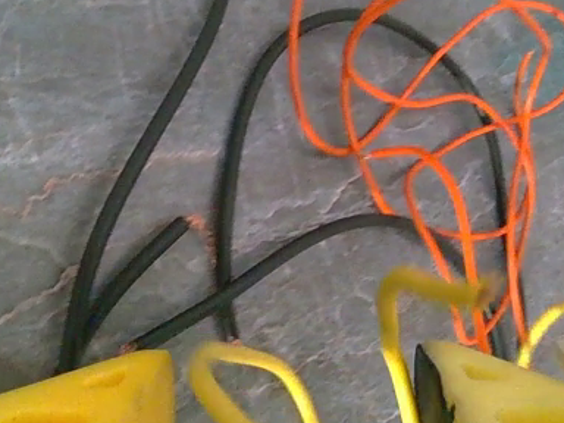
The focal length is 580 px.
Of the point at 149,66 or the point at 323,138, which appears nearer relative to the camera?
the point at 149,66

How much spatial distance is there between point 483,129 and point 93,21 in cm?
11.7

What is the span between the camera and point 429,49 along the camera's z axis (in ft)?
0.54

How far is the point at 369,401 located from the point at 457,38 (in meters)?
0.10

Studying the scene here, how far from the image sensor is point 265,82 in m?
0.13

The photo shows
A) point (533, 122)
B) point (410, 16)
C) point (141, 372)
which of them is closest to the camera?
point (141, 372)

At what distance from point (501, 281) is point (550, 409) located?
11.3cm

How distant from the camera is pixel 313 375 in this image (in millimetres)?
135

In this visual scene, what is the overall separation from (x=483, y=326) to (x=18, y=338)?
0.13 m

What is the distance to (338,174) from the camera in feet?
0.47

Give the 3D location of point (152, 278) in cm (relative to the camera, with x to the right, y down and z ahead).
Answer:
(-2.5, 1.3, 11.3)

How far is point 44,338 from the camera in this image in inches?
3.98

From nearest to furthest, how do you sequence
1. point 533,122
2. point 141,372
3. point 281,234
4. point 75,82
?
point 141,372 → point 75,82 → point 281,234 → point 533,122

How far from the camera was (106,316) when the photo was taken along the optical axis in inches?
4.23

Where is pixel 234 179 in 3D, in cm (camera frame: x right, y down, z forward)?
(-1.0, -0.7, 12.3)

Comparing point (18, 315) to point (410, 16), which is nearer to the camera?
point (18, 315)

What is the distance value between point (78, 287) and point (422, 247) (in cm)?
9.4

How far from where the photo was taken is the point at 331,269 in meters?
0.14

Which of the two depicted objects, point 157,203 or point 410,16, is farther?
point 410,16

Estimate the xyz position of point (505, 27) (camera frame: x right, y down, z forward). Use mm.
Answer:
(77, -63, 193)

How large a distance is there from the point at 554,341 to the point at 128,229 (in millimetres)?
151

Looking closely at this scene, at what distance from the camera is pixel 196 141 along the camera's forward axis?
120mm

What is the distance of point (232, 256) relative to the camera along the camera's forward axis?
12.4 cm
